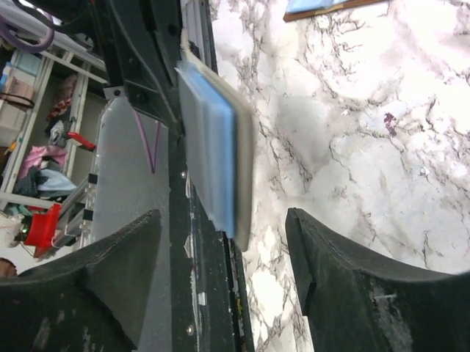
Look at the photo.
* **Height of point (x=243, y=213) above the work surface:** 0.138 m
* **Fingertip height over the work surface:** 0.159 m
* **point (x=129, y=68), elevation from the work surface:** 0.192 m
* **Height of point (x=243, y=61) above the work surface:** 0.000 m
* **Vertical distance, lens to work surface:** 0.256 m
